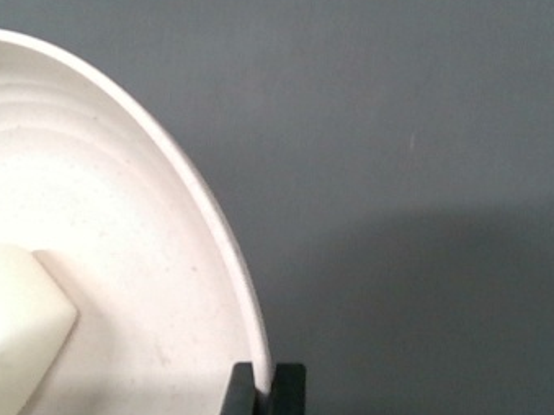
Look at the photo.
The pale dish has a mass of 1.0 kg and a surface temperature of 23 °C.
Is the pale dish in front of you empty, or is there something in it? There is something in it
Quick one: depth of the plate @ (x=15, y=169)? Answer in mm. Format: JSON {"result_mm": 188}
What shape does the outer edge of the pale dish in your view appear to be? Round, curved
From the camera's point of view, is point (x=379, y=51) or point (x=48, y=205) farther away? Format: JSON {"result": "point (x=379, y=51)"}
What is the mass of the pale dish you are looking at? 1.0 kg
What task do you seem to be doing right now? Gripping the dish by its rim
